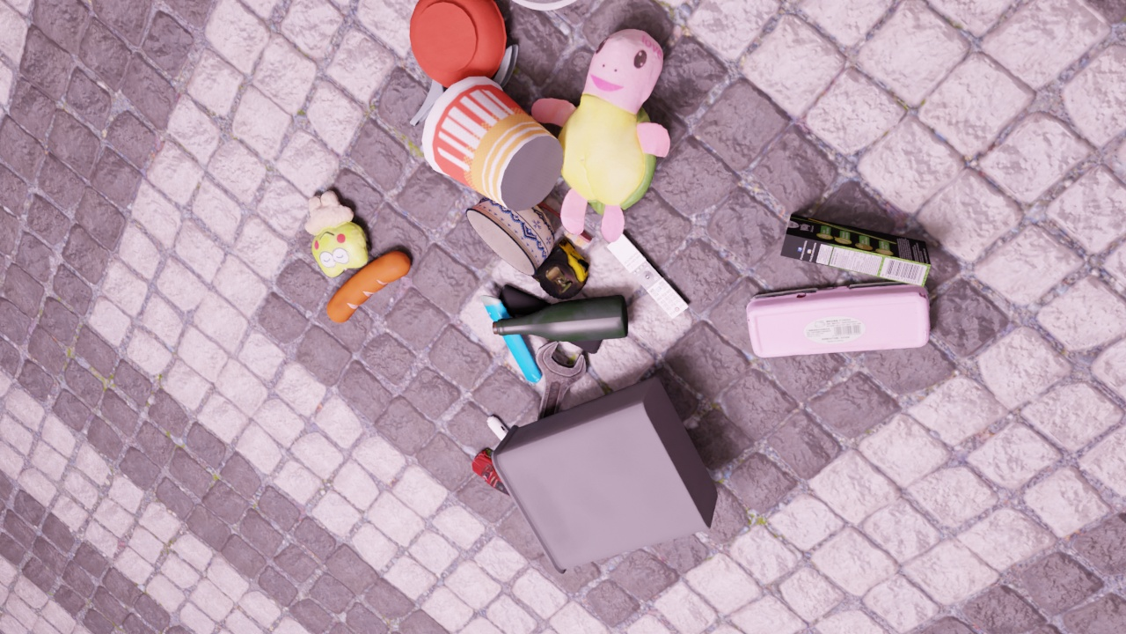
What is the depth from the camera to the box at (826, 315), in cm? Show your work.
Edge pixels: (746, 325), (929, 312)
True span across the line of sight ≈ 21.4 cm
Span in pixels = √((929 − 746)² + (325 − 312)²) = 183 px
Focal length ≈ 810 px
Distance = focal length × true span / span in pixels = 810 × 21.4 / 183 = 94.7 cm
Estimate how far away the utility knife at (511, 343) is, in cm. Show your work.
Edge pixels: (487, 295), (538, 382)
True span across the line of sight ≈ 13.6 cm
Span in pixels = √((538 − 487)² + (382 − 295)²) = 101 px
Distance = focal length × true span / span in pixels = 810 × 13.6 / 101 = 109.1 cm
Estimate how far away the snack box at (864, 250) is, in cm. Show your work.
Edge pixels: (784, 235), (930, 266)
True span across the line of sight ≈ 16.2 cm
Span in pixels = √((930 − 784)² + (266 − 235)²) = 149 px
Distance = focal length × true span / span in pixels = 810 × 16.2 / 149 = 88.1 cm
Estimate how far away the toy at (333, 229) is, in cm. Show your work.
Edge pixels: (325, 191), (354, 270)
True span across the line of sight ≈ 11.7 cm
Span in pixels = √((354 − 325)² + (270 − 191)²) = 84 px
Distance = focal length × true span / span in pixels = 810 × 11.7 / 84 = 112.8 cm
